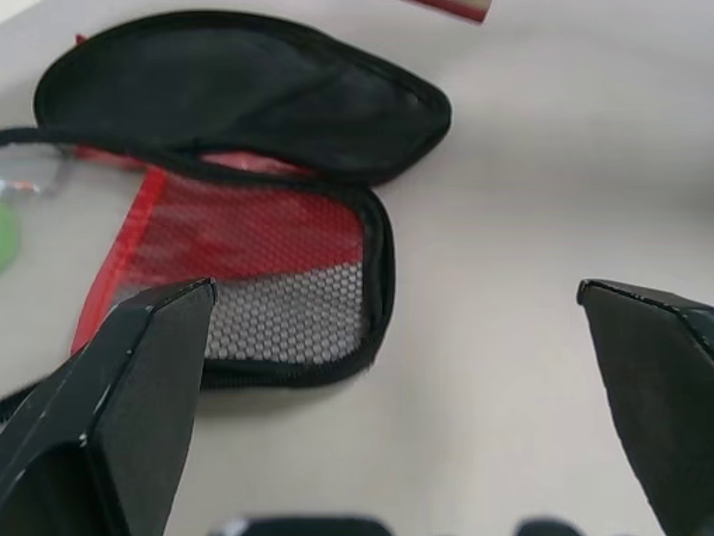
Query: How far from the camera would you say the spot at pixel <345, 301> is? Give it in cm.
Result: 22.0 cm
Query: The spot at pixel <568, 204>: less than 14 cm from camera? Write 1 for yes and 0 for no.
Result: 0
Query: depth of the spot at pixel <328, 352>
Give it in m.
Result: 0.202 m
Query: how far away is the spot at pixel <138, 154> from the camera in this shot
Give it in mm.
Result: 280 mm
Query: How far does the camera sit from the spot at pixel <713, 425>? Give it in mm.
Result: 68 mm
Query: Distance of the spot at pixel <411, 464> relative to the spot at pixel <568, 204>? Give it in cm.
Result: 14.3 cm
